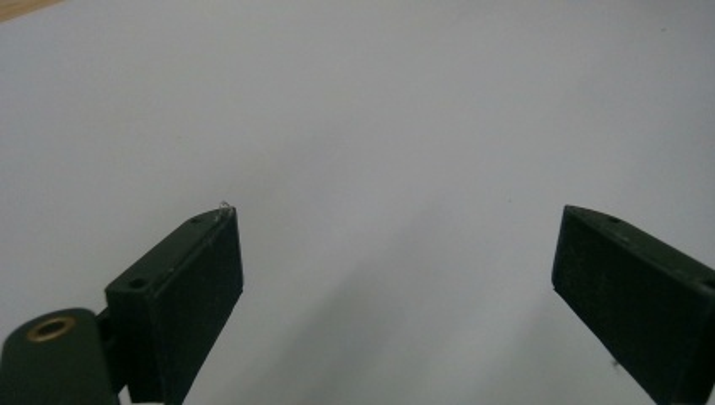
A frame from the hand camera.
lens-to-surface at (268, 302) distance: 14.8 cm
farther from lens, the surface at (614, 157) or the surface at (562, 380): The surface at (614, 157)
range the surface at (268, 302) to the surface at (402, 287): 5.5 cm
farther object (the surface at (623, 255) | the surface at (687, 118)): The surface at (687, 118)
